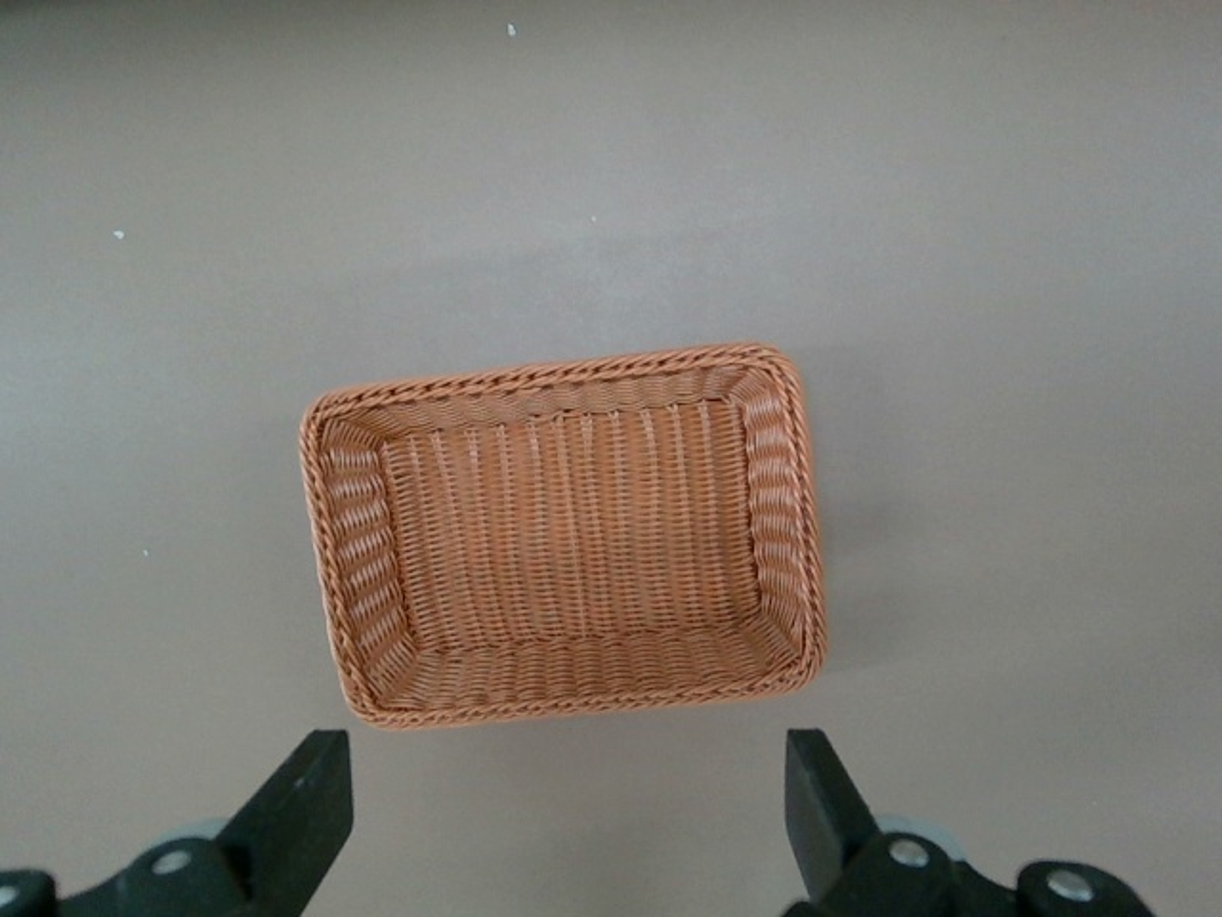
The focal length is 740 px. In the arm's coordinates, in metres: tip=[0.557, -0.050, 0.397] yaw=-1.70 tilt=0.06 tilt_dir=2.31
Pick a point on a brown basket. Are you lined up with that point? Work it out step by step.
Brown basket: pixel (548, 539)
Spot straight below the gripper: (625, 478)
Offset right in the picture ≈ -0.059 m
Offset up in the picture ≈ -0.046 m
Picture right, in the arm's axes = (cos(yaw), sin(yaw)) = (cos(-1.70), sin(-1.70)) = (-0.129, -0.992)
Picture up, in the arm's axes = (-sin(yaw), cos(yaw)) = (0.992, -0.129)
Move = offset right · picture right + offset up · picture up = -0.059 · (-0.129, -0.992) + (-0.046) · (0.992, -0.129) = (-0.038, 0.064) m
Target = tip + move = (0.557, -0.050) + (-0.038, 0.064) = (0.519, 0.014) m
Length of the move = √((-0.038)² + 0.064²) = 0.074 m
Lined up (within 0.02 m)? 0.074 ≥ 0.02, so no
